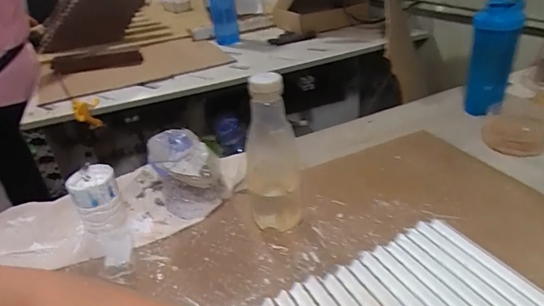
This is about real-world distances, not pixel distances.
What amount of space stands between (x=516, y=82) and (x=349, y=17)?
0.831 m

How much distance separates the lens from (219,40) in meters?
2.023

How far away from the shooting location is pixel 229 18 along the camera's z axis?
5.550 feet

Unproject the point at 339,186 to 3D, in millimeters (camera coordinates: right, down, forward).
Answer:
(112, 56, 643)

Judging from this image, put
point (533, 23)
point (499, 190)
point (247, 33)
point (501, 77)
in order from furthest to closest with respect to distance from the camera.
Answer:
point (247, 33), point (533, 23), point (501, 77), point (499, 190)

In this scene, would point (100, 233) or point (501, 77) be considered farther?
point (501, 77)

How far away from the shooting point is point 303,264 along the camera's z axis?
51.3cm

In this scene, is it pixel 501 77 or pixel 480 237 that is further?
pixel 501 77

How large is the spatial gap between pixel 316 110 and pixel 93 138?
0.997 meters

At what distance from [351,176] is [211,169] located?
23.8cm

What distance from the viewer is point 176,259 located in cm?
54.0

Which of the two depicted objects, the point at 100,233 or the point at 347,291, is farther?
the point at 100,233

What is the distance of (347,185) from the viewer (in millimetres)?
645

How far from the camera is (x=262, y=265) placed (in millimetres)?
518

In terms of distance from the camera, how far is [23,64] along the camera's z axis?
58.96 inches

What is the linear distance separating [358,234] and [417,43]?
114.6cm

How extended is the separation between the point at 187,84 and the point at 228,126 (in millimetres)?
321

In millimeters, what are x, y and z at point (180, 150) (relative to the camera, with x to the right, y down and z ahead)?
(-139, -3, 587)

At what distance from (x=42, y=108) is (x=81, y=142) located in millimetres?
346

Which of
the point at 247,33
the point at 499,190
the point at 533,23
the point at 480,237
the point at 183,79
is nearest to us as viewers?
the point at 480,237

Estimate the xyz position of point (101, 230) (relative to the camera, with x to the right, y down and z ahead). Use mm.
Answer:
(-266, 120, 605)

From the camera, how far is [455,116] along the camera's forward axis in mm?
848

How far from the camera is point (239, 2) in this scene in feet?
8.480
